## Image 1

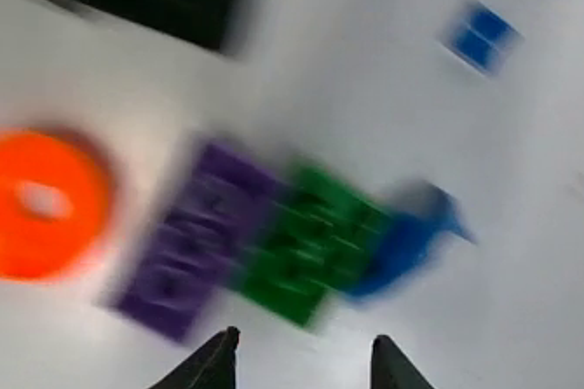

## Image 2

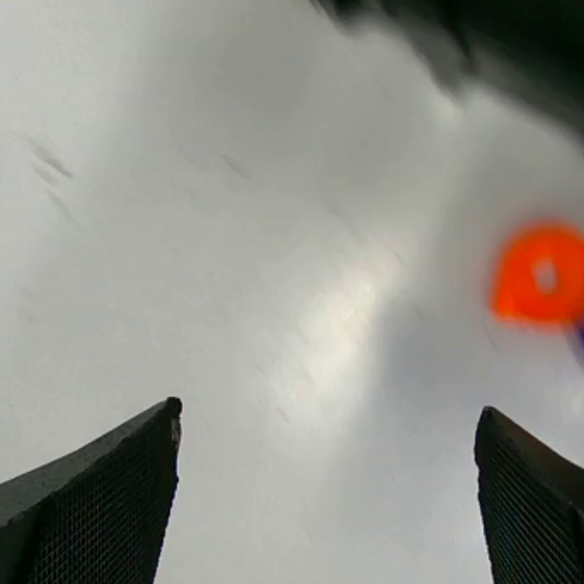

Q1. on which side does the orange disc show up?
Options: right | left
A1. right

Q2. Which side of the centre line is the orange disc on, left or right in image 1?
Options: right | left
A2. left

